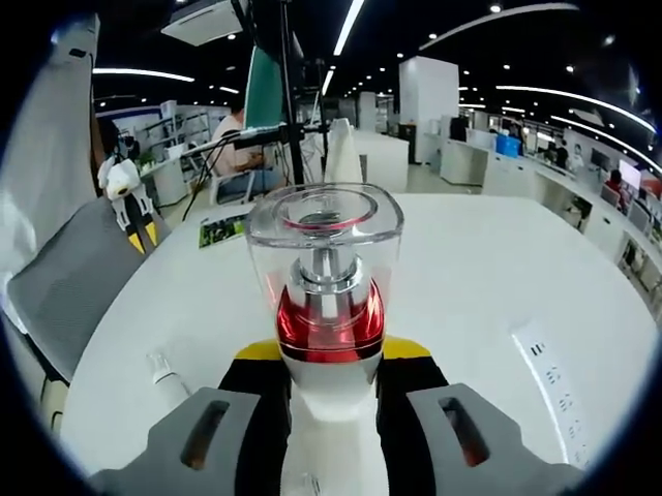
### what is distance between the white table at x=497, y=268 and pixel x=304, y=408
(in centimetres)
Straight line: 32 cm.

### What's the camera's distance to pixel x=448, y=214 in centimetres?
Roughly 44 cm.

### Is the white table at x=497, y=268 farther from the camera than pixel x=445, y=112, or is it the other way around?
It's pixel x=445, y=112.

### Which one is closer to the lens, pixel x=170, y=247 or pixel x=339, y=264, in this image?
Pixel x=339, y=264 is closest.

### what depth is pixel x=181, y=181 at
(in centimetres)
It's about 307 cm away.

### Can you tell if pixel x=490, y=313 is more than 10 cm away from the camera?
yep

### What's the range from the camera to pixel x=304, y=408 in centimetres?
Close to 14 cm.

